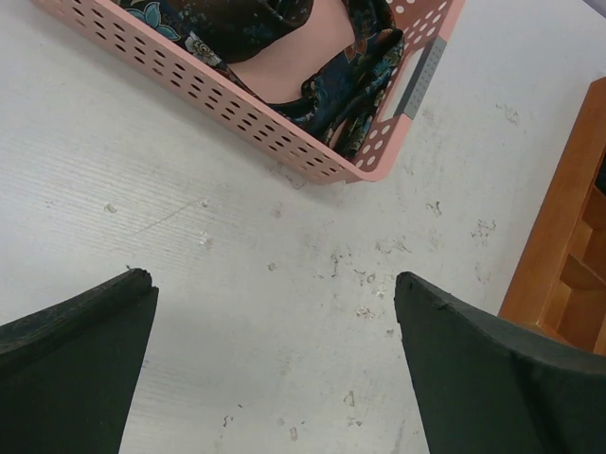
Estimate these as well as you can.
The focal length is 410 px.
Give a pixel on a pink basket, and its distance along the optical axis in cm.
x=200, y=85, 29.0 cm
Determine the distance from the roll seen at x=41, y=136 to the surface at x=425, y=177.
I can't tell, because I don't see any roll.
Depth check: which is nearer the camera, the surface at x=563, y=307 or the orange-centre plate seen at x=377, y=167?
The camera can't see the orange-centre plate from here.
